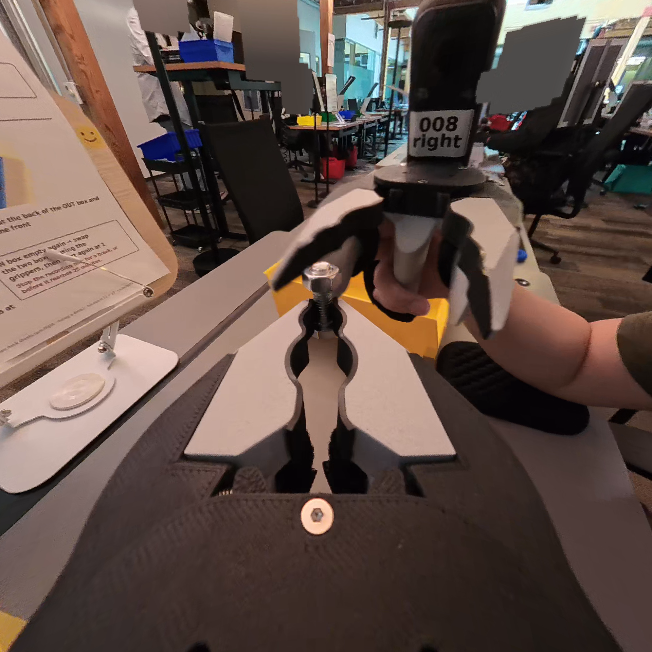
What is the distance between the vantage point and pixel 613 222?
2.842 meters

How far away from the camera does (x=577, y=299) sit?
5.866ft

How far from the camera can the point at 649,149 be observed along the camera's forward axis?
10.690 feet

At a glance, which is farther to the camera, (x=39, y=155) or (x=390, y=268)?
(x=39, y=155)

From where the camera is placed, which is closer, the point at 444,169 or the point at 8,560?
the point at 444,169

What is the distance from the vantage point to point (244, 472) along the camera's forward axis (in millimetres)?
60

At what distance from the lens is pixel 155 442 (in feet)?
0.220

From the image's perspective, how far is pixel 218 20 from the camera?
167.1 cm

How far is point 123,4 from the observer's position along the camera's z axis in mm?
3635

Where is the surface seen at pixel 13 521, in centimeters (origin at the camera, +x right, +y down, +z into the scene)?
(-31.1, 19.4, 27.2)

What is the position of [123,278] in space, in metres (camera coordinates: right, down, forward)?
(-0.242, -0.057, 0.326)

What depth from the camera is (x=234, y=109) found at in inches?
105.11

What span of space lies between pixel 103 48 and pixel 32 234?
17.891 ft

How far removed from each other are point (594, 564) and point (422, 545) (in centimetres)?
34.9

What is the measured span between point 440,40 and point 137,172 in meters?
3.156

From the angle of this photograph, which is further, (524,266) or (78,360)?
(524,266)

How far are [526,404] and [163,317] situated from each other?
613mm

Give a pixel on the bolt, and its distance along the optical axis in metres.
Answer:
[322,310], 0.131 metres
